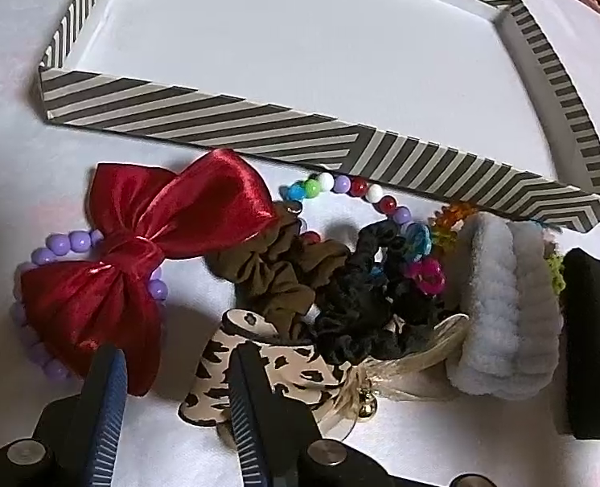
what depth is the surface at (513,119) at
13.1 inches
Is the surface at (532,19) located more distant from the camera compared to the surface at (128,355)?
yep
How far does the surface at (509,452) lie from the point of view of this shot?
8.7 inches
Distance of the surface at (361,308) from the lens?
7.8 inches
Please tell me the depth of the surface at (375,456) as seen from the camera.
7.8 inches
